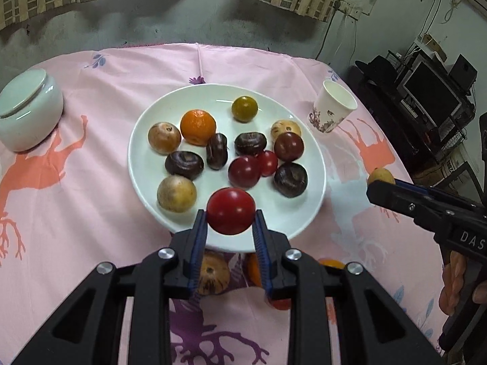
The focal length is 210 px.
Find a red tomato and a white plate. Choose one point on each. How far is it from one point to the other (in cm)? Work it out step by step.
Red tomato: pixel (229, 207), depth ~ 11.2 cm
White plate: pixel (285, 215), depth ~ 23.7 cm
Difference across the image ~ 7.8 cm
Depth difference = 23.7 - 11.2 = 12.5 cm
Straight-line distance = sqrt(difference across the image**2 + depth difference**2) = sqrt(7.8**2 + 12.5**2) = 14.7 cm
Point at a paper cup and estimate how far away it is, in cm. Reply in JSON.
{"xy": [336, 103], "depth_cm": 28.2}
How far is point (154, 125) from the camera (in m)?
0.233
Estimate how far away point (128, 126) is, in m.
0.268
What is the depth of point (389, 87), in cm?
92.5
